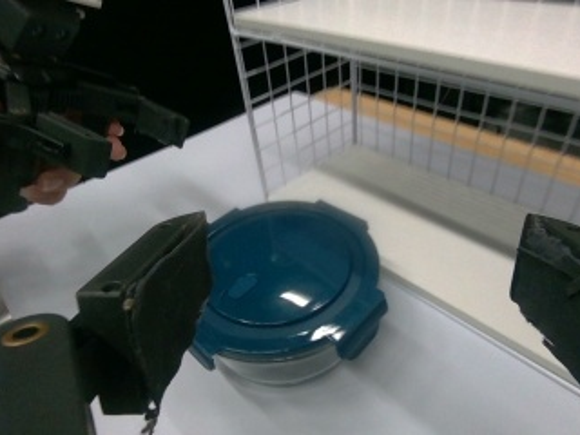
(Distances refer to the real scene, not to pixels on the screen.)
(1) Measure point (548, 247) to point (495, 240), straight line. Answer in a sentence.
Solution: From point (548, 247) to point (495, 240) it is 30.0 centimeters.
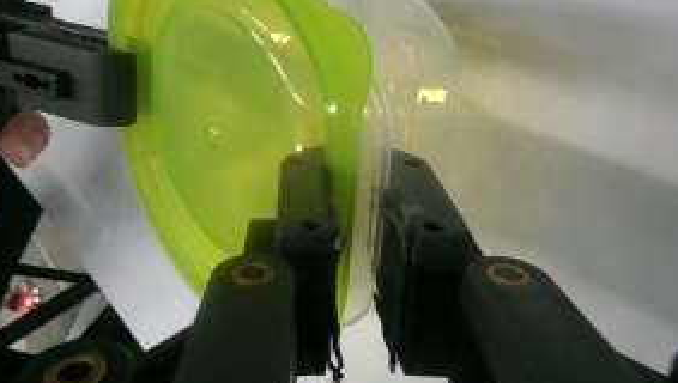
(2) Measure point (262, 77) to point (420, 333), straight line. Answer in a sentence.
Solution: From point (262, 77) to point (420, 333) it is 6.4 centimeters.
